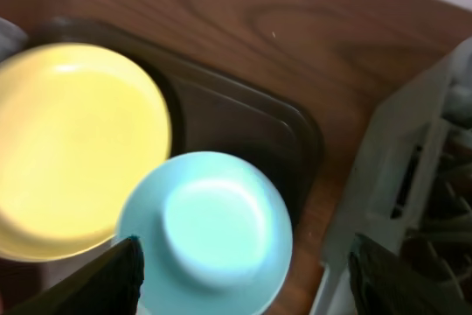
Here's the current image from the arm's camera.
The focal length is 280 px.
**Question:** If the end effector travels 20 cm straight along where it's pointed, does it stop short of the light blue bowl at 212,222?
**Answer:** No.

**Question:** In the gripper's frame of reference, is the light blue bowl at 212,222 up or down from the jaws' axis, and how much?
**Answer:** 6.9 cm down.

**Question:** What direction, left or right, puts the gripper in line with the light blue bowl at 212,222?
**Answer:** left

